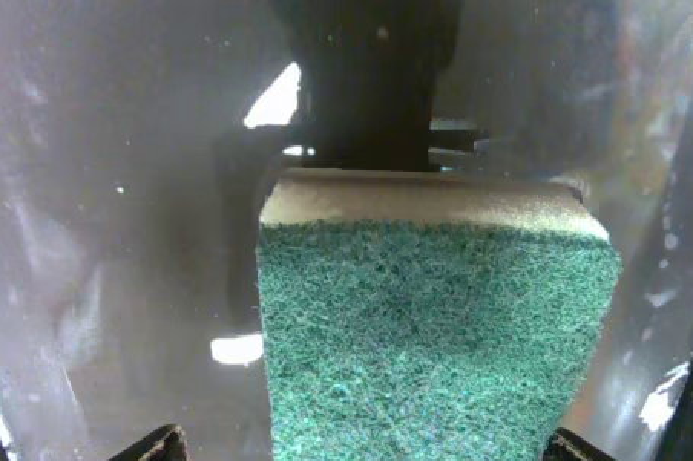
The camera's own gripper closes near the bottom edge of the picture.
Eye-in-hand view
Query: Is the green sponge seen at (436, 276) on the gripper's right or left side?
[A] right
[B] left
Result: A
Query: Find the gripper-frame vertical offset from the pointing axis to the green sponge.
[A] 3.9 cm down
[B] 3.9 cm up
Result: B
